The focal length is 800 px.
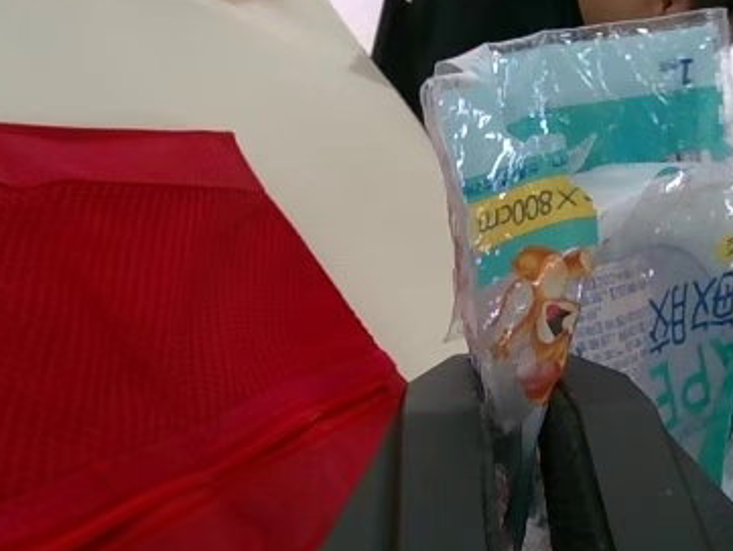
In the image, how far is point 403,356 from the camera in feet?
1.28

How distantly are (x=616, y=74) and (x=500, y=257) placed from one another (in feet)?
0.11

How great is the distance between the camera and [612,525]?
0.06m

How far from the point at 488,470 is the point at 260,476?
0.611 feet

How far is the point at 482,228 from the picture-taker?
8.8 cm

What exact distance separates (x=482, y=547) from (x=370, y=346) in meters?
0.30

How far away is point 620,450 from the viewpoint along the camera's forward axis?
0.226 feet

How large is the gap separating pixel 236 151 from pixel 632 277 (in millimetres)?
320

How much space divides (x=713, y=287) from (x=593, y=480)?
53 mm

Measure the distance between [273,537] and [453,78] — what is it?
0.17 m

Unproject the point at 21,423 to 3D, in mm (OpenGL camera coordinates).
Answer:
(-83, -36, -198)

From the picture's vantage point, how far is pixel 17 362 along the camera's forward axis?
21.2 centimetres

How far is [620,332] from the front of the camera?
4.12 inches

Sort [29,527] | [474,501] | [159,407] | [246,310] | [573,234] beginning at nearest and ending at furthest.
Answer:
[474,501] → [573,234] → [29,527] → [159,407] → [246,310]

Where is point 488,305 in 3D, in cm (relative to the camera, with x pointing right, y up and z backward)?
(1.3, -0.3, -8.3)

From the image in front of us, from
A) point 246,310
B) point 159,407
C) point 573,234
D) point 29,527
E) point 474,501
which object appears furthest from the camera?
point 246,310

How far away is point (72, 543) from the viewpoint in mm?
183

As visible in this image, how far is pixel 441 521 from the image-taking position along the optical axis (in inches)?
2.52

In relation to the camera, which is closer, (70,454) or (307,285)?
(70,454)

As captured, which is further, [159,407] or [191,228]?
[191,228]

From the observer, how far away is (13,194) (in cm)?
25.7

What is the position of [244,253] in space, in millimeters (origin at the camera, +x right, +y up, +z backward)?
(-50, 9, -336)
